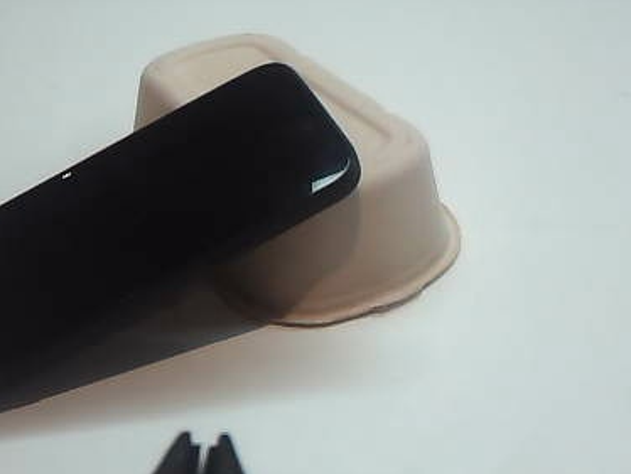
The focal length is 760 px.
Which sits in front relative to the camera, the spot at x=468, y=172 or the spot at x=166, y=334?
the spot at x=166, y=334
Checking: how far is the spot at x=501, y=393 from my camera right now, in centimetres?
27.7 cm
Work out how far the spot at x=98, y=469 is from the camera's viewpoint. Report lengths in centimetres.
25.3 cm
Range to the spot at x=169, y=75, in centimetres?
35.9 cm
